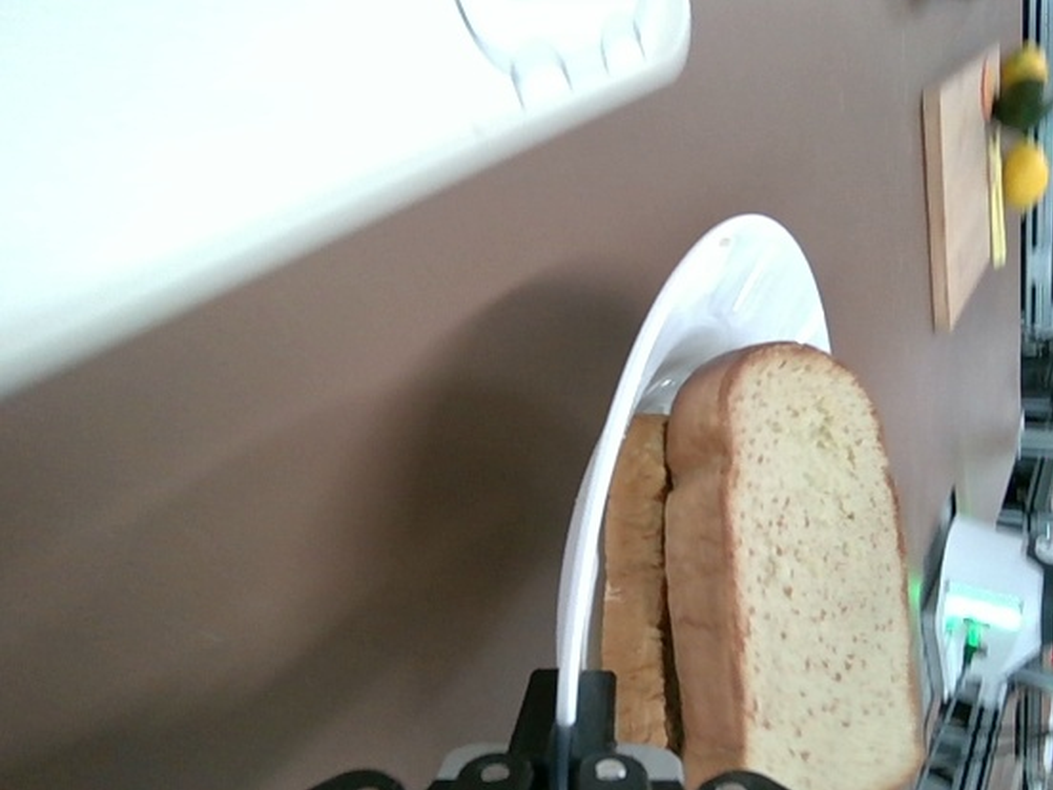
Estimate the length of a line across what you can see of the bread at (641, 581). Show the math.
Physical size ≈ 1.5 cm
Opposite edges: (606, 583), (665, 580)
Apparent size = √((665 − 606)² + (583 − 580)²) = 59 px
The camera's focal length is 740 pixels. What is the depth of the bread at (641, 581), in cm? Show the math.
Depth = focal length × physical size ÷ apparent size = 740 × 1.5 ÷ 59 = 18.8 cm
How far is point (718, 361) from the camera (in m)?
0.194
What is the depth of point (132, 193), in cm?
15.7
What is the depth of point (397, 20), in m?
0.208
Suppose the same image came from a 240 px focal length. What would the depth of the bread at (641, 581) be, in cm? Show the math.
Depth = focal length × physical size ÷ apparent size = 240 × 1.5 ÷ 59 = 6.1 cm
